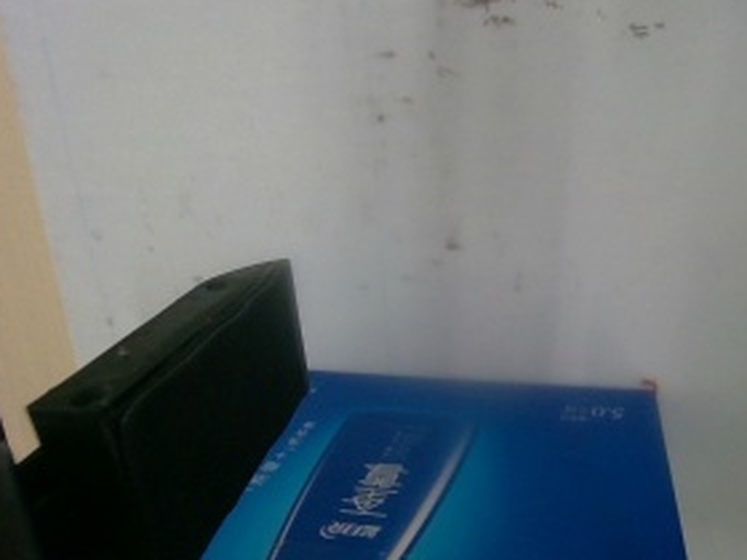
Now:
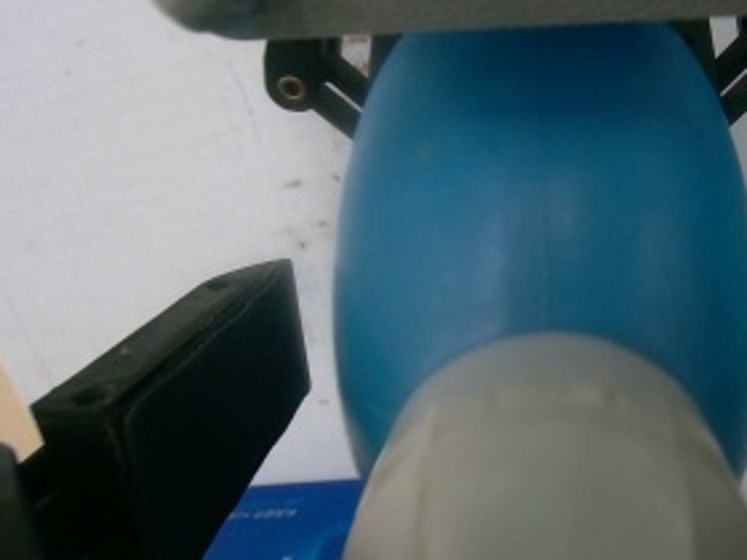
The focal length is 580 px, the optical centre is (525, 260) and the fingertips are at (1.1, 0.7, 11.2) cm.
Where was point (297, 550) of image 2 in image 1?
[322, 418]
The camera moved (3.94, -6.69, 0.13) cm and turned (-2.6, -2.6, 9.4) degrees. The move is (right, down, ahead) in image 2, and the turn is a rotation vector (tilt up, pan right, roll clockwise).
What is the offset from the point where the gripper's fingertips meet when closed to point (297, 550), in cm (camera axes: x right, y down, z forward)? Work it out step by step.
Match in image 1: (322, 418)
Lens distortion: small
Corrected for the turn = (322, 418) rotated by (2.6, 2.6, -9.4) degrees = (379, 416)
Disparity in y = 416 − 550 = -134 px
Pixels from centre = 416 − 260 = 156 px
Depth = (focal length × move down − pixels from centre × move ahead) ÷ disparity = (580 × (-6.69) − 156 × 0.13) ÷ (-134) = (-3880.2 − 20.28) ÷ (-134) = -3900.48 ÷ (-134) = 29.1 cm
Right of the camera ≈ -11.6 cm
Down from the camera ≈ 14.7 cm
From the fingertips = (right, down, depth) − fingertips = (-11.6, 14.7, 29.1) − (1.1, 0.7, 11.2) = (-12.7, 14.0, 17.9) cm
Is that point where the fingertips would close? no
